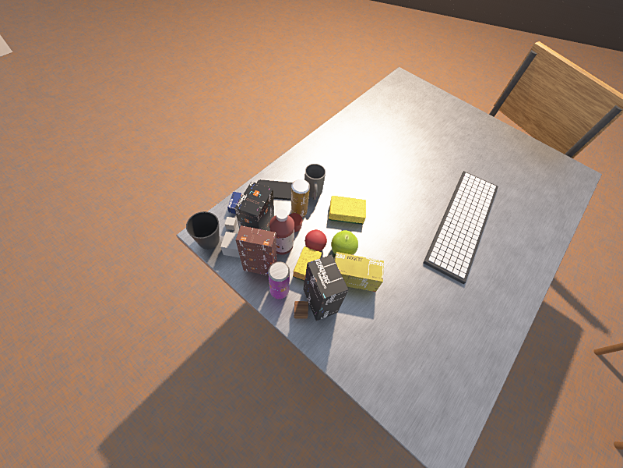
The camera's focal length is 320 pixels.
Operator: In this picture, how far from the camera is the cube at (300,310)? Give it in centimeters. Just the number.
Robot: 82.9
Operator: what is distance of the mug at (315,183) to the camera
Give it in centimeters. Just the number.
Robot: 99.1
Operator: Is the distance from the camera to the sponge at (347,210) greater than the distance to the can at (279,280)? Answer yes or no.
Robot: yes
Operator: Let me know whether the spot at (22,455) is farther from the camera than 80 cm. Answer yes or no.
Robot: yes
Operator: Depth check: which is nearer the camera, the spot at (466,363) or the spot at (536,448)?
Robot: spot at (466,363)
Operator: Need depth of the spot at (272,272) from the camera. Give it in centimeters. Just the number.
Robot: 77.1
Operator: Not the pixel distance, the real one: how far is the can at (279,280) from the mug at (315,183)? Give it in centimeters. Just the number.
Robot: 36.2
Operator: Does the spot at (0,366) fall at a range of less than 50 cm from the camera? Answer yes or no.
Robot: no
